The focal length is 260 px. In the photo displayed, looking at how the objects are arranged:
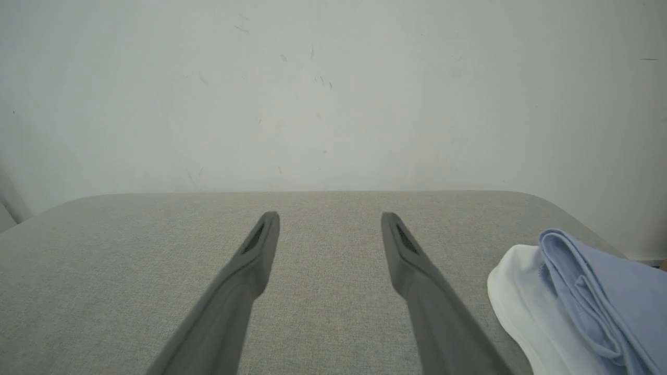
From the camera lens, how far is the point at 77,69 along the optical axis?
1.984 feet

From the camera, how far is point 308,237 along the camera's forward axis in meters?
0.34

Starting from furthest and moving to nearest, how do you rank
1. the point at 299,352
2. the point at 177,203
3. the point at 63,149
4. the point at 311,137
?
the point at 63,149 > the point at 311,137 > the point at 177,203 > the point at 299,352

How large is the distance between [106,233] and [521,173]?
2.697ft

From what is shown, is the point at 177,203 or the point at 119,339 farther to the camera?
the point at 177,203

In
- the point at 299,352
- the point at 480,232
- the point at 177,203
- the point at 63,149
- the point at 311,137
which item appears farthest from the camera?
the point at 63,149

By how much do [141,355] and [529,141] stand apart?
2.394 ft

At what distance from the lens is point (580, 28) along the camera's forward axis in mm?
440

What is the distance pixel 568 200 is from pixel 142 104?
1.08m

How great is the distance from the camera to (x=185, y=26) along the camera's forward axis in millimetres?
525

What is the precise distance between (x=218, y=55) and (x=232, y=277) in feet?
1.99

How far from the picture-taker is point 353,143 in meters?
0.61

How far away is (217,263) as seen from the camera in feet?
1.03

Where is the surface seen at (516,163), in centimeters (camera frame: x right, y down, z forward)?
(42.2, -5.3, 57.8)

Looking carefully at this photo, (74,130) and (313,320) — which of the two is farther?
(74,130)

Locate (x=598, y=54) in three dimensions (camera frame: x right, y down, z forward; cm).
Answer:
(50.5, -25.0, 45.5)

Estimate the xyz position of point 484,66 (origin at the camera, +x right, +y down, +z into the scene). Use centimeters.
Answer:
(29.7, -23.5, 49.3)

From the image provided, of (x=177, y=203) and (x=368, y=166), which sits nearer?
(x=177, y=203)

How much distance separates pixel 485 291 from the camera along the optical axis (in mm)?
254

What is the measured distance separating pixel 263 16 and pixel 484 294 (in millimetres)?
585

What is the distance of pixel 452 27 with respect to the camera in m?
0.47

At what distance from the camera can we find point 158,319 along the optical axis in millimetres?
247

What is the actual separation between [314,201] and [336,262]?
163 mm
